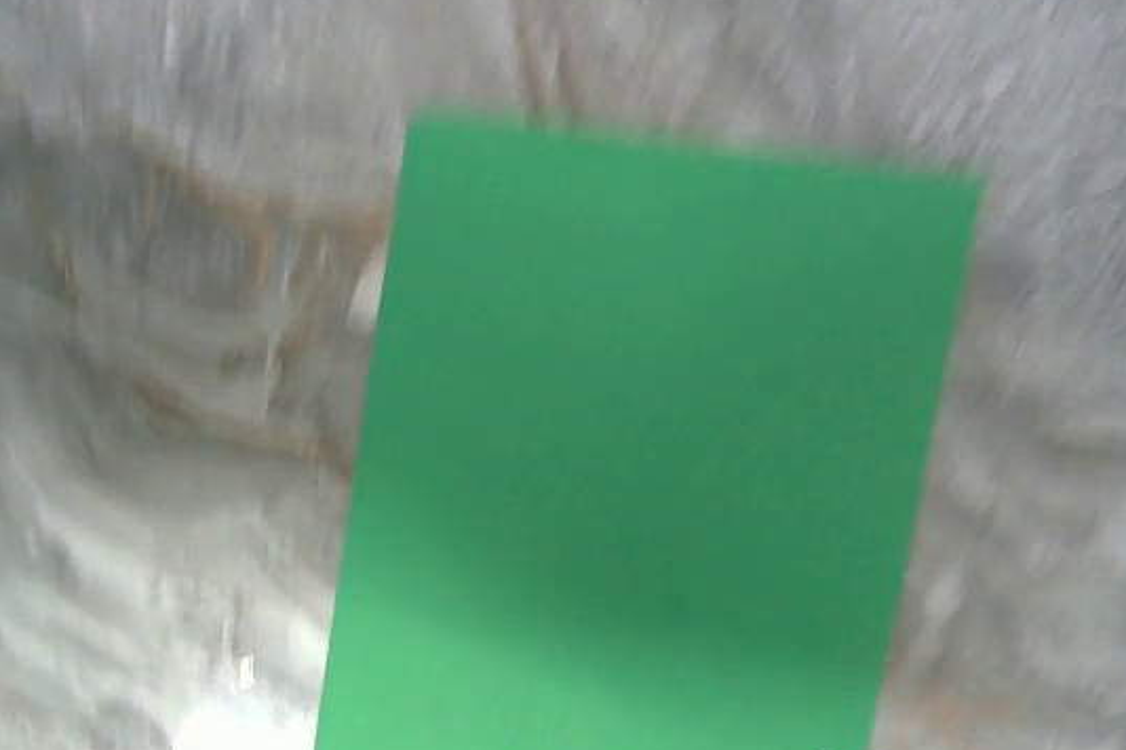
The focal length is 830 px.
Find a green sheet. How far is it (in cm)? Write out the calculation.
Location: (656, 376)
Endpoints: (349, 546), (891, 628)
Size in the image = sqrt((891 - 349)^2 + (628 - 546)^2) = 548 px
True size ≈ 9.6 cm
Distance = focal length * true size / size in the image = 830 * 9.6 / 548 = 14.5 cm
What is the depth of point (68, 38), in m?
0.15
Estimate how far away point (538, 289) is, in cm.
14.3
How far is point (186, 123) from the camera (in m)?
0.15
